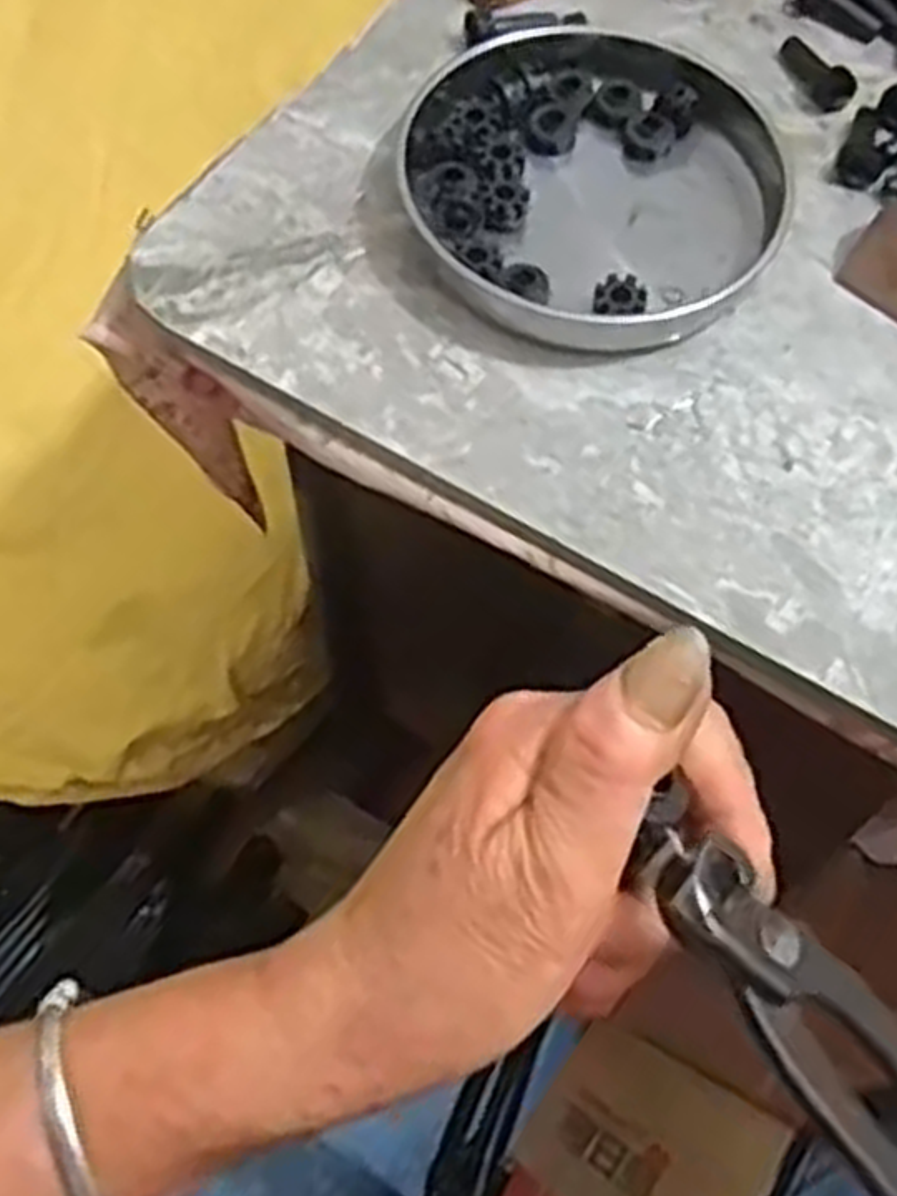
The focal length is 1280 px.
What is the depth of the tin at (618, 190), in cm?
47.5
